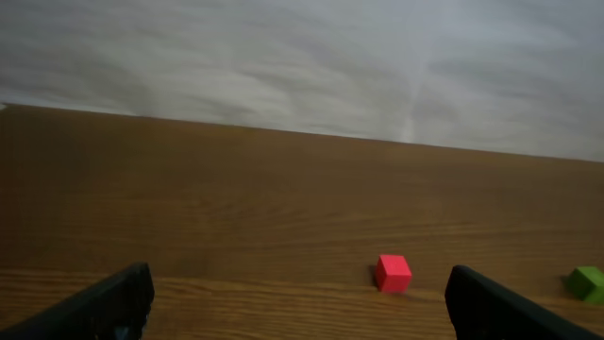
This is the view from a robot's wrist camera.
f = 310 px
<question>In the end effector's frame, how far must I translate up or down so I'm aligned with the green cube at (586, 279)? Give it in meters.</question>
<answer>down: 0.180</answer>
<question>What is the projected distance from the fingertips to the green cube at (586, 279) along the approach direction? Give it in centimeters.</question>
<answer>19.4</answer>
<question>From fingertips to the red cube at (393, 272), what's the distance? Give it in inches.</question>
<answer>9.4</answer>
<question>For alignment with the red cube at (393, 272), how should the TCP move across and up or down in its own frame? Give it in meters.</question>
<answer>right: 0.087 and down: 0.152</answer>
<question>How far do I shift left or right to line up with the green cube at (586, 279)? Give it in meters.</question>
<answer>right: 0.306</answer>
